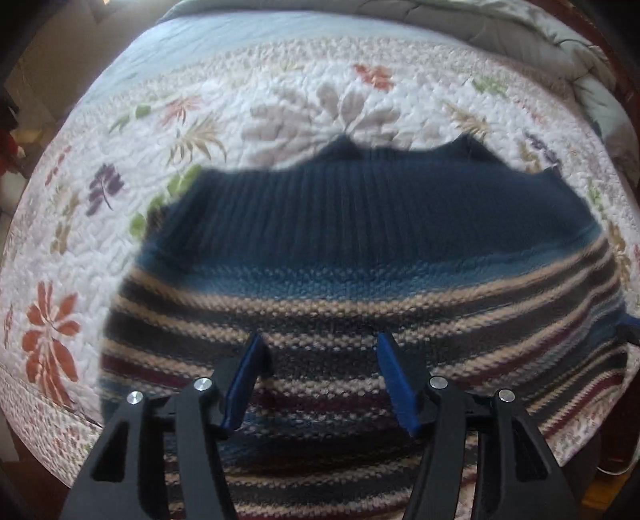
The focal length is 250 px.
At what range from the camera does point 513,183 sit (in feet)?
0.506

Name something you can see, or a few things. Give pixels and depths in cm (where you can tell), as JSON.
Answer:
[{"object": "white floral quilt", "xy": [100, 239]}, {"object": "folded striped knit sweater", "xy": [360, 288], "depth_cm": 13.1}, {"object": "grey duvet", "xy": [539, 36]}]

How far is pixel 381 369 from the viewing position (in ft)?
0.345

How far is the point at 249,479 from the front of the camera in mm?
92

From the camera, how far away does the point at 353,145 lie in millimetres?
185

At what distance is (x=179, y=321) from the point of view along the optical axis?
12.7 cm

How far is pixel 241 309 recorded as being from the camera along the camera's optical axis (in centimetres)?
13.0

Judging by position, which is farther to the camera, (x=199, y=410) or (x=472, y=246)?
(x=472, y=246)

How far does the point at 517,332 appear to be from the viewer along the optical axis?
0.361 ft

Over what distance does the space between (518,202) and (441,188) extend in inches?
2.95

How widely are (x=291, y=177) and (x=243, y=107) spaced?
16.5 cm

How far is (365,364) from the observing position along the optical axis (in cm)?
11.5

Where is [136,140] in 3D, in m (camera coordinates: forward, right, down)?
(0.233, -0.250, -0.180)

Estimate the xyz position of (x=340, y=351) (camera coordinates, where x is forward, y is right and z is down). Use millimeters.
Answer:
(118, 11, 39)

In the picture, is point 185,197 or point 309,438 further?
point 185,197

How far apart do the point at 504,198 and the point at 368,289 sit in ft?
0.452

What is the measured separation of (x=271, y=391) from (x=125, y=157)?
328 mm
